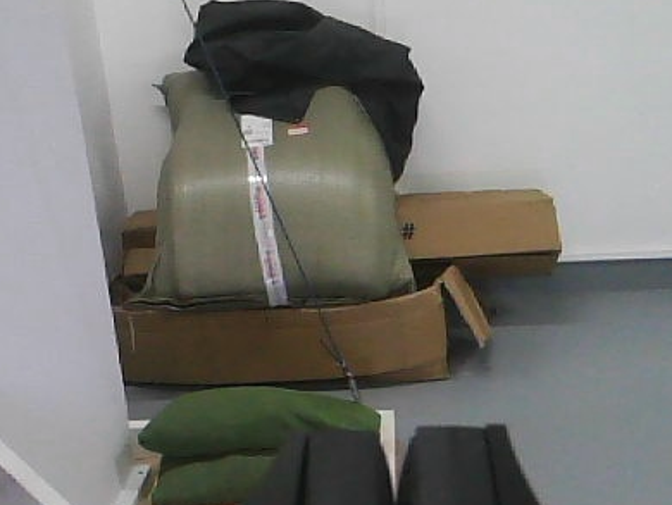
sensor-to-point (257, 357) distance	2.10m
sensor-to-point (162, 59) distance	2.46m
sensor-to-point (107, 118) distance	2.50m
